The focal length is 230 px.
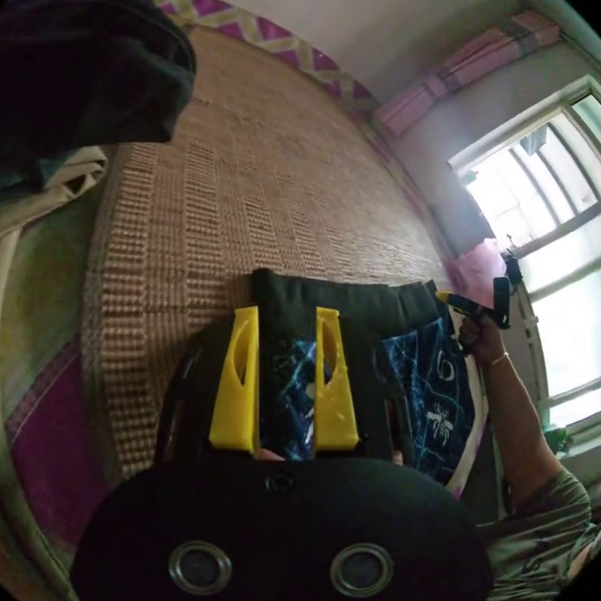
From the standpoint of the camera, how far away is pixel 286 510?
3.8cm

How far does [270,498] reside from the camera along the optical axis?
41 mm

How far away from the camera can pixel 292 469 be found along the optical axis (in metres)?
0.048

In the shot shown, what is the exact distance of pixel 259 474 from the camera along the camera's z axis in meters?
0.046
